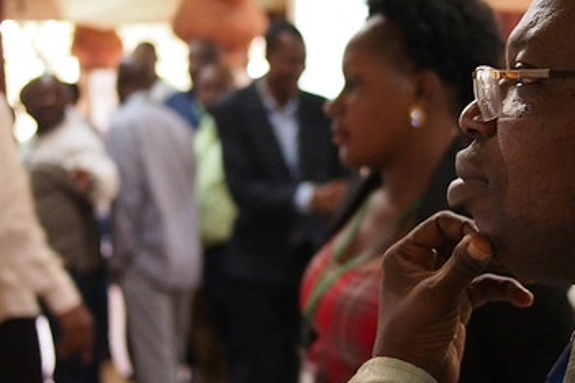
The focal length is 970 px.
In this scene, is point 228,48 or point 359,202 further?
point 228,48

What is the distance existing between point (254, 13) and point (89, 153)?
336 centimetres

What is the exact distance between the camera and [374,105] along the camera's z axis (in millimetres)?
1855

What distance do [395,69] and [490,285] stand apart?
0.82m

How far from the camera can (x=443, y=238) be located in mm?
1117

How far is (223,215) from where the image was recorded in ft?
15.3

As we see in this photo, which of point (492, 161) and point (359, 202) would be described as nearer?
point (492, 161)

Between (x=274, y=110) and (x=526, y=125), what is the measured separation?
3057 mm

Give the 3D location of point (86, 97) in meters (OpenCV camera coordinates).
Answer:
(-1.95, -0.91, 9.54)

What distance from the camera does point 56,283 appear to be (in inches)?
108

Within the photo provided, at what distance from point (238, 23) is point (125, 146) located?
10.2 ft

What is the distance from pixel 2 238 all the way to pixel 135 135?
4.85ft

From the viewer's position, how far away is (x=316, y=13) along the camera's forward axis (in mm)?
8080

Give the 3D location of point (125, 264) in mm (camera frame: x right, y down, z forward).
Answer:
(-672, 303, 4070)

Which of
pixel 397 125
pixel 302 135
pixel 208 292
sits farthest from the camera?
pixel 208 292

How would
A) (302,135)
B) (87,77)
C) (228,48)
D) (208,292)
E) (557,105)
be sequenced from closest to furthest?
(557,105), (302,135), (208,292), (228,48), (87,77)

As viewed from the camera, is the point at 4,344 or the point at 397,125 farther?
the point at 4,344

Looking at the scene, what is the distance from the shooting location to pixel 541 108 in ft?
2.92

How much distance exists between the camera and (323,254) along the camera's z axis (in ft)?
6.64

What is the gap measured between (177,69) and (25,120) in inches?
73.4

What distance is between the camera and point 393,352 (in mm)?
1024

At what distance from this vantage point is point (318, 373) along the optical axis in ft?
6.39

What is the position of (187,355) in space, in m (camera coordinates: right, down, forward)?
(-0.57, 0.93, 5.54)
